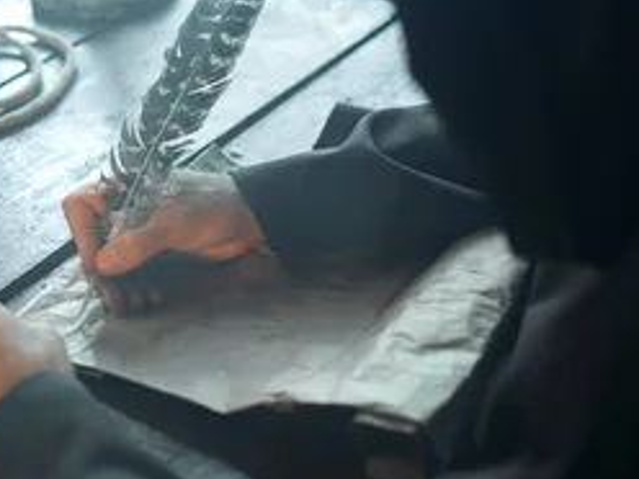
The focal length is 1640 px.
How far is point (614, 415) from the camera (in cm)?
82.6
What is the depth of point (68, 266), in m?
1.303
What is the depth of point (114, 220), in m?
1.268
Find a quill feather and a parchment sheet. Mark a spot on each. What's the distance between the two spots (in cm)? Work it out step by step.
Quill feather: pixel (189, 83), depth ≈ 126.5 cm
Parchment sheet: pixel (300, 336), depth ≈ 117.6 cm
Offset across the image ≈ 20.3 cm
Depth offset = 126.5 - 117.6 = 8.9 cm
Total distance = sqrt(offset across the image^2 + depth offset^2) = sqrt(20.3^2 + 8.9^2) = 22.2 cm
